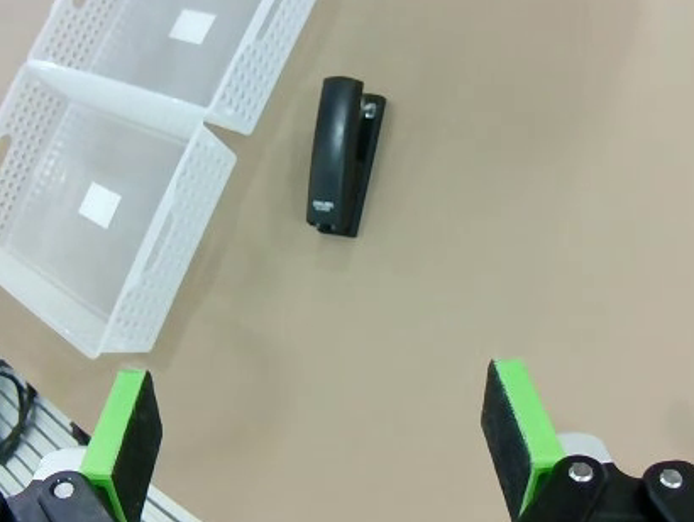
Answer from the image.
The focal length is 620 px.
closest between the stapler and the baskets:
The stapler.
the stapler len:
11.4 cm.
